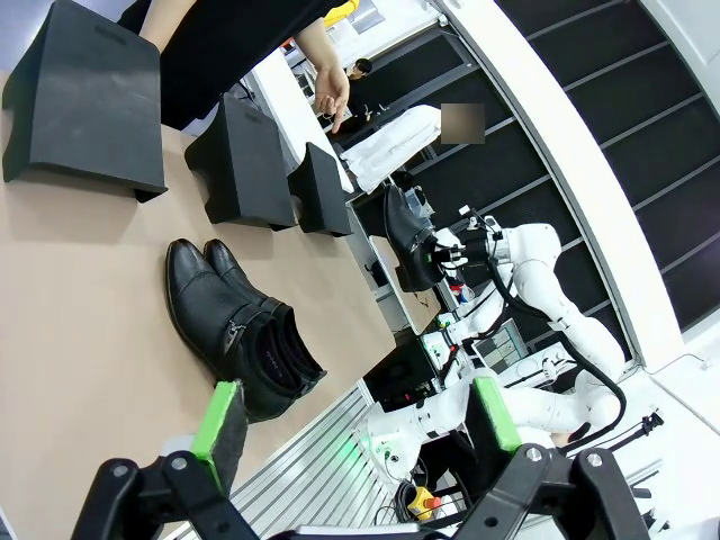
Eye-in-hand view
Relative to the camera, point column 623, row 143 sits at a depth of 376.2 cm.
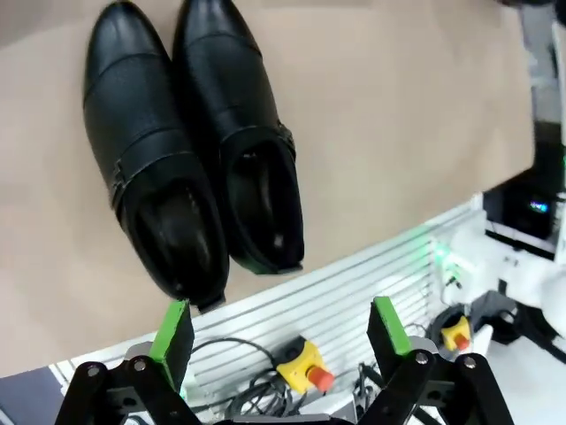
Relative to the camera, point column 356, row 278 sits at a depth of 61.3 cm.
